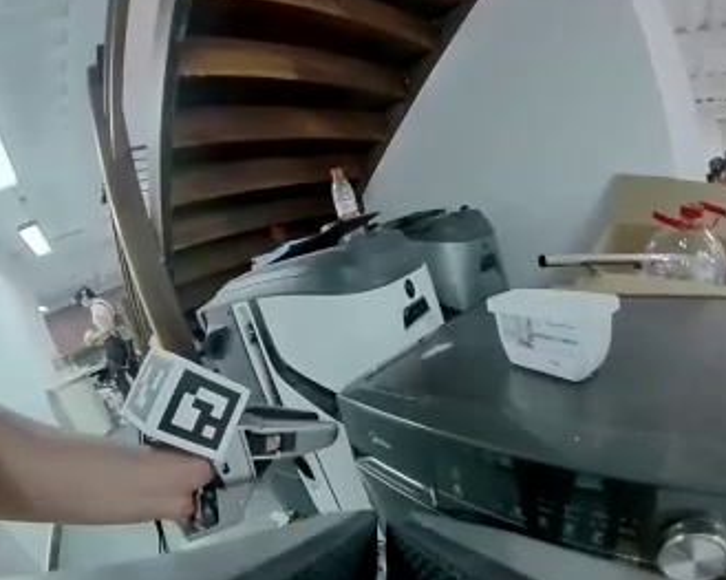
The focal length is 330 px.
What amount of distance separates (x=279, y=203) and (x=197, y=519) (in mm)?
1880

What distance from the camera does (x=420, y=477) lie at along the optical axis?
38.2 cm

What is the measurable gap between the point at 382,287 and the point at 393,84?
1.362m

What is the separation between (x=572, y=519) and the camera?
22.7 centimetres

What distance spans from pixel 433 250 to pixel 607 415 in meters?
1.059

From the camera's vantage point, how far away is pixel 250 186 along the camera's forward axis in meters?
1.619

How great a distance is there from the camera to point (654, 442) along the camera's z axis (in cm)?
21.3

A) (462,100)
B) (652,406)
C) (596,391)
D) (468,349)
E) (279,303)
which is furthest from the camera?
(462,100)

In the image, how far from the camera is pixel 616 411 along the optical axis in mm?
274

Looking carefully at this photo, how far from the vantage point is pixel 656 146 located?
108.8cm

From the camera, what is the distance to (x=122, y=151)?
1.423 meters

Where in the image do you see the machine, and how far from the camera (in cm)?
[351, 334], 74.8 cm

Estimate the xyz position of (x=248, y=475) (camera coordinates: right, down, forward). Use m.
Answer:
(-0.102, 0.155, 0.250)

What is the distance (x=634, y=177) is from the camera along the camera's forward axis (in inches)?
45.78

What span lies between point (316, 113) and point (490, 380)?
62.82 inches

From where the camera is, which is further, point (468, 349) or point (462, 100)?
point (462, 100)

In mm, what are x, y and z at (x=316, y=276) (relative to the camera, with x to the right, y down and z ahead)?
(-105, -31, 761)

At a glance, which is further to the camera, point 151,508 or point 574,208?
point 574,208
